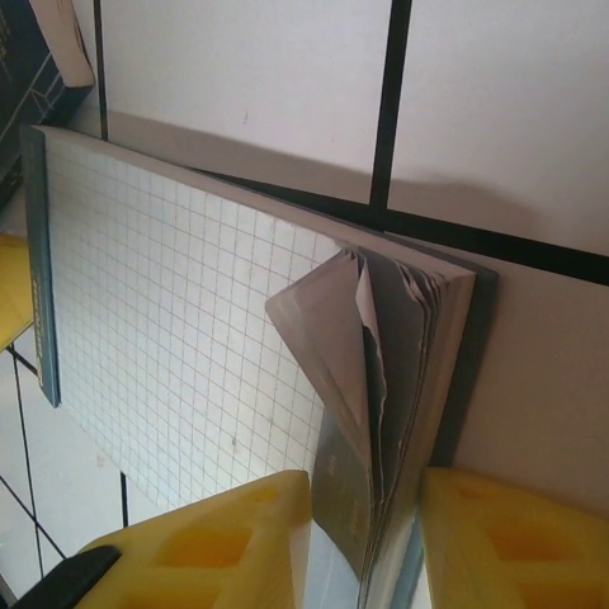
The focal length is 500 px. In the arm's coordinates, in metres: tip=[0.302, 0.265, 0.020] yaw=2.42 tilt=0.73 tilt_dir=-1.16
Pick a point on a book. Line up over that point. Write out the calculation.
Book: at (222, 310)
Where the gripper would land: (367, 494)
Offset right in the image ~ -0.031 m
Offset up in the image ~ 0.034 m
Image right, in the arm's axes = (cos(yaw), sin(yaw)) = (cos(2.42), sin(2.42)) = (-0.751, 0.661)
Image up, in the arm's axes = (-sin(yaw), cos(yaw)) = (-0.661, -0.751)
Move = offset right * image right + offset up * image up = -0.031 * (-0.751, 0.661) + 0.034 * (-0.661, -0.751) = (0.001, -0.046) m
New position = tip + move = (0.302, 0.265) + (0.001, -0.046) = (0.303, 0.219) m
Length of the move = sqrt(0.001**2 + (-0.046)**2) = 0.046 m
Lined up before the move (within 0.02 m)? 0.046 >= 0.02, so no
